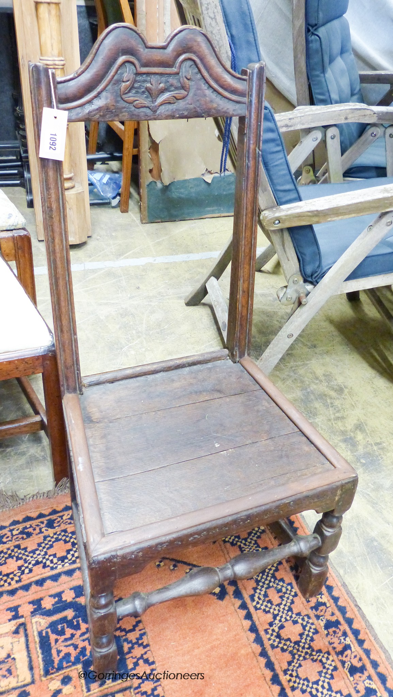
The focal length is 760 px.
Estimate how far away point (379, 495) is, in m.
1.668
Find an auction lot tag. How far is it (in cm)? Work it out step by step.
Location: (53, 134)
Opposite edges: (51, 159), (54, 109)
Size in the image = √((54 − 51)² + (159 − 109)²) = 50 px
Physical size ≈ 7.9 cm
Depth = focal length × physical size ÷ size in the image = 760 × 7.9 ÷ 50 = 120.1 cm
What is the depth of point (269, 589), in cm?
145.0
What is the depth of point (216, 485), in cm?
122.8
